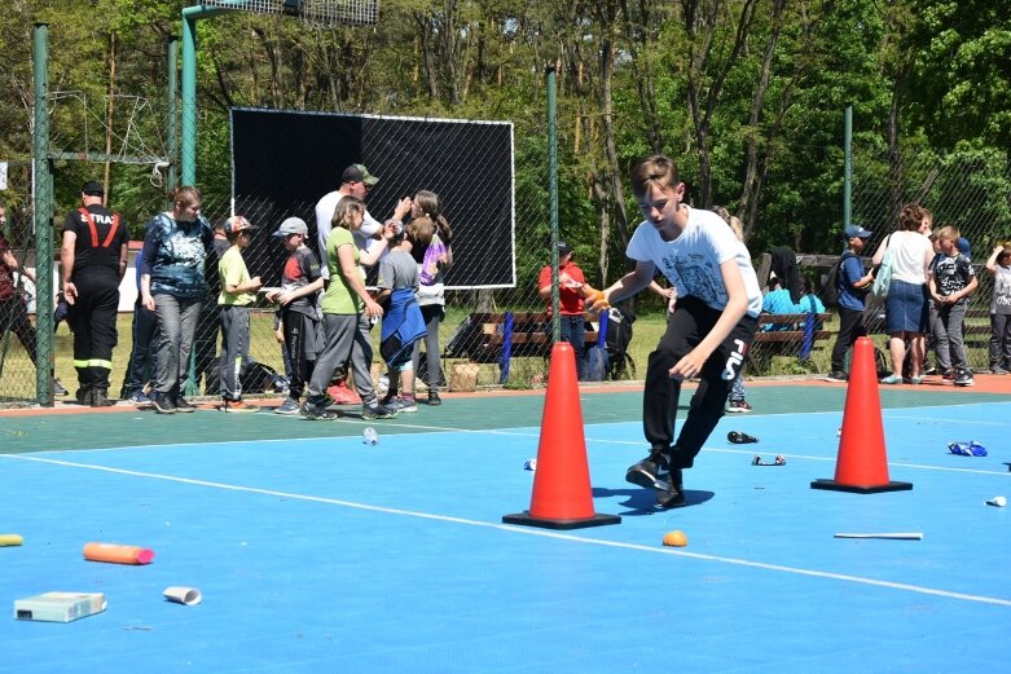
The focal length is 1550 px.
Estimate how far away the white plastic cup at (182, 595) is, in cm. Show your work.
Edges: (162, 593), (202, 598)
True size ≈ 14.4 cm
Size in pixels = √((202 - 162)² + (598 - 593)²) = 40 px
Distance = focal length · true size / size in pixels = 1550 · 14.4 / 40 = 558.0 cm
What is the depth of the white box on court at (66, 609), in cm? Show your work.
Edges: (13, 606), (107, 606)
True size ≈ 32.0 cm
Size in pixels = 107 - 13 = 94 px
Distance = focal length · true size / size in pixels = 1550 · 32.0 / 94 = 527.7 cm
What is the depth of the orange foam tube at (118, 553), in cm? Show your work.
Edges: (82, 551), (154, 557)
True size ≈ 29.7 cm
Size in pixels = √((154 - 82)² + (557 - 551)²) = 72 px
Distance = focal length · true size / size in pixels = 1550 · 29.7 / 72 = 639.4 cm
